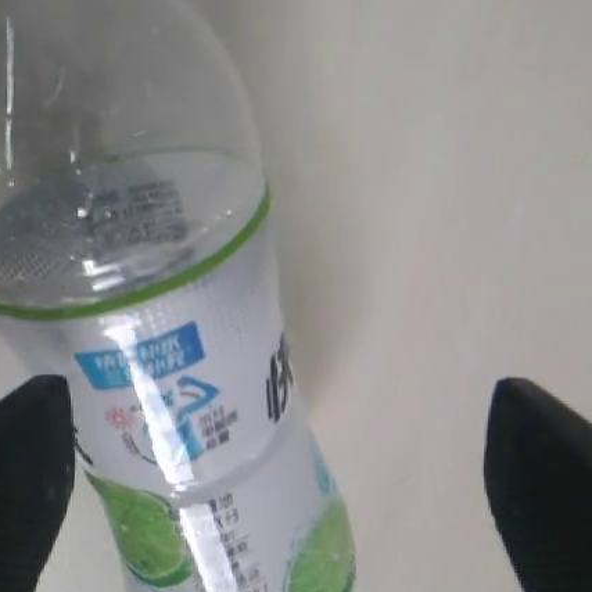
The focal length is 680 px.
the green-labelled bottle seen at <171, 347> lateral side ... left
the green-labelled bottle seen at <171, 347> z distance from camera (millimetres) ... 133
